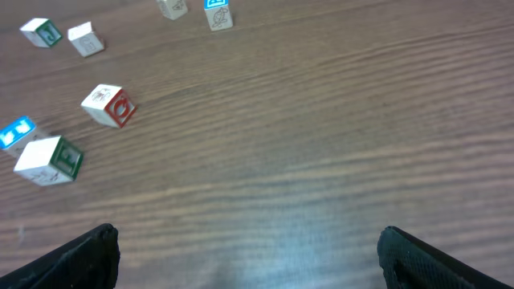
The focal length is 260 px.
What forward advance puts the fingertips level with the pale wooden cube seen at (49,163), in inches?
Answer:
4.4 in
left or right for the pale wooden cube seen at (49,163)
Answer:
left
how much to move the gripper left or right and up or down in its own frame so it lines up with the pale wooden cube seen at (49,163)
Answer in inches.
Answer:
6.6 in left, 1.2 in down
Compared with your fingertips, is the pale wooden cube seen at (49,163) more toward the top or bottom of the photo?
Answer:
top
